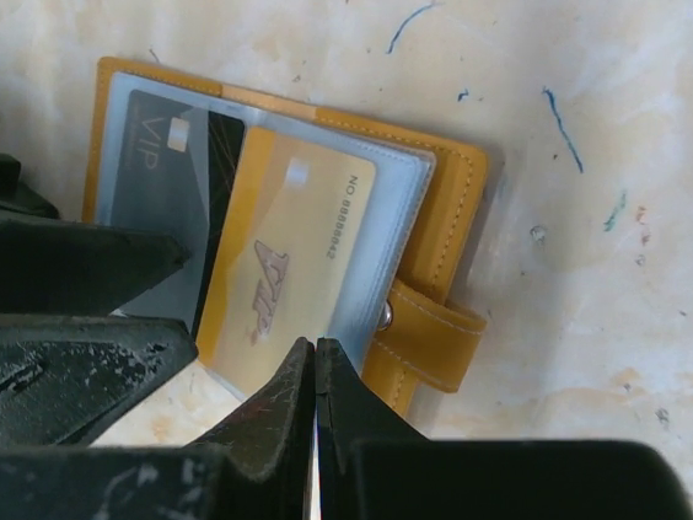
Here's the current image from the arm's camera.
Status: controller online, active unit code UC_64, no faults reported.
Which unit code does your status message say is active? The active unit code is UC_64.
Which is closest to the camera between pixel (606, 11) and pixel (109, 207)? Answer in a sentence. From the camera's viewpoint, the closer of pixel (606, 11) and pixel (109, 207) is pixel (606, 11).
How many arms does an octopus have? An octopus has eight arms.
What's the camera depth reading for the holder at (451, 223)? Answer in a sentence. The image puts the holder at (451, 223) at a depth of 152 millimetres.
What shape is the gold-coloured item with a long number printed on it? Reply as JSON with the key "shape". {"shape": "rectangle with rounded corners"}
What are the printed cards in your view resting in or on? The cards are in a yellow-brown stitched card holder with a strap.
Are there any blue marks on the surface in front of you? Yes, there are.
